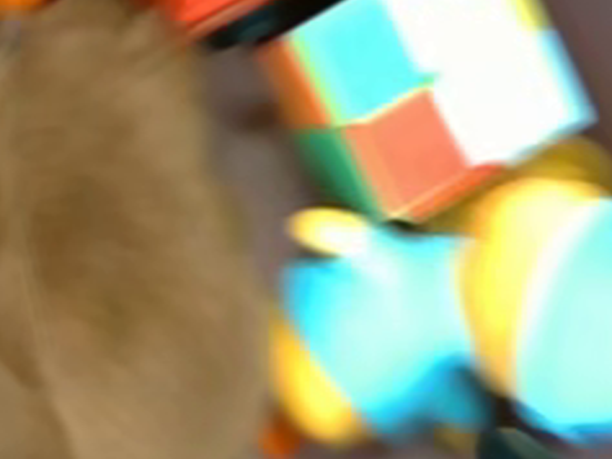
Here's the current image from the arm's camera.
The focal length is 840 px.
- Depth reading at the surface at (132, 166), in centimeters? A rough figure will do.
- Looks like 17 cm.
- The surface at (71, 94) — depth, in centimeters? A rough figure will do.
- The camera is 17 cm from the surface at (71, 94).
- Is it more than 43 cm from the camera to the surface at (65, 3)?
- no
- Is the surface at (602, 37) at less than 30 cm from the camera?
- yes
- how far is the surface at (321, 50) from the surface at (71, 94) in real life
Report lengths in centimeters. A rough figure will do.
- About 6 cm, straight-line.
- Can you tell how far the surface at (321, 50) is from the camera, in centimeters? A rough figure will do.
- Roughly 19 cm from the viewpoint.
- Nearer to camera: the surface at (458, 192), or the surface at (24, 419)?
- The nearer one is the surface at (24, 419).
